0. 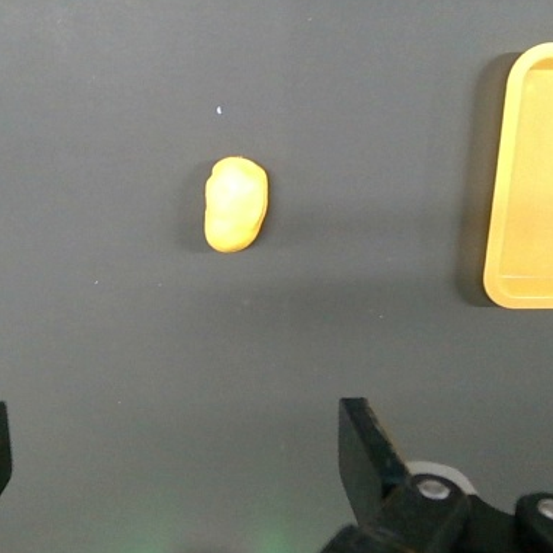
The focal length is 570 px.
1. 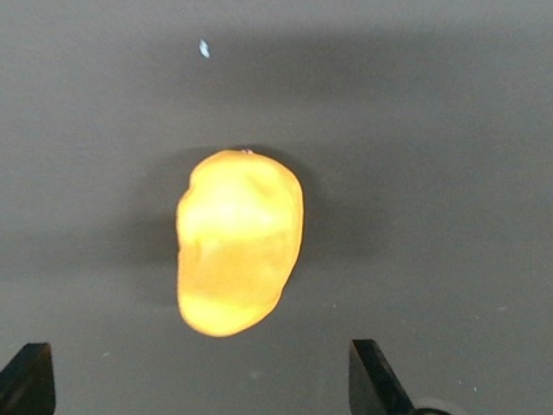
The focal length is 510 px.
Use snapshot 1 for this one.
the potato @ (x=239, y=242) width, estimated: 0.056 metres
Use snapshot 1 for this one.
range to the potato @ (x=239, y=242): 0.220 metres
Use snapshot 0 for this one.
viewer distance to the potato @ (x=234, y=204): 0.523 metres
